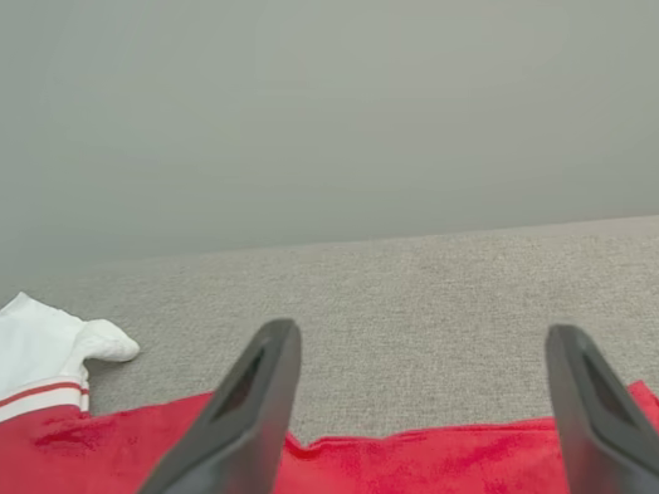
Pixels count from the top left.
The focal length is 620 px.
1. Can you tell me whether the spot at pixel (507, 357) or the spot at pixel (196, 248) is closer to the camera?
the spot at pixel (507, 357)
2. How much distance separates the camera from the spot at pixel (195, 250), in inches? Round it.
about 30 inches
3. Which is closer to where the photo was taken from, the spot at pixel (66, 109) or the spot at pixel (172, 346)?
the spot at pixel (172, 346)
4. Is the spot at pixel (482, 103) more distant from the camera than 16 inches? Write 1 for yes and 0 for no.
1
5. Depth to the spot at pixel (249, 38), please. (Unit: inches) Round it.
about 24 inches
